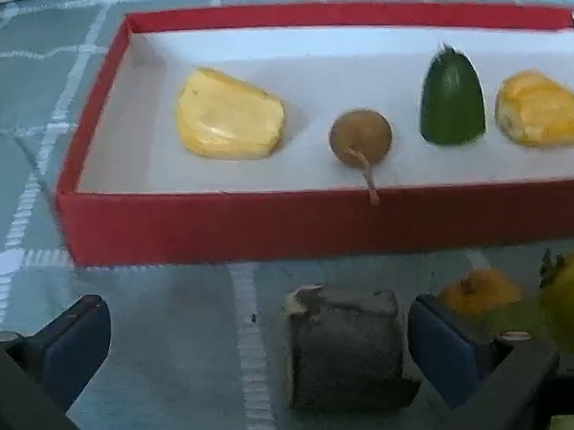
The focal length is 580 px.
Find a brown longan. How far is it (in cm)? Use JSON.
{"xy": [360, 136], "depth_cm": 24.2}
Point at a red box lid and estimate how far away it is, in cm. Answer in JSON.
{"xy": [343, 228], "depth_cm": 20.1}
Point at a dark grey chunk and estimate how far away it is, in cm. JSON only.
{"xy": [348, 358], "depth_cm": 14.1}
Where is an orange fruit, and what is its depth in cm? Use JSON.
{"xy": [478, 294], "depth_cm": 16.1}
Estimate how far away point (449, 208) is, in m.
0.198
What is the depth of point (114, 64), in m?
0.299
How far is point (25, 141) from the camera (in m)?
0.283
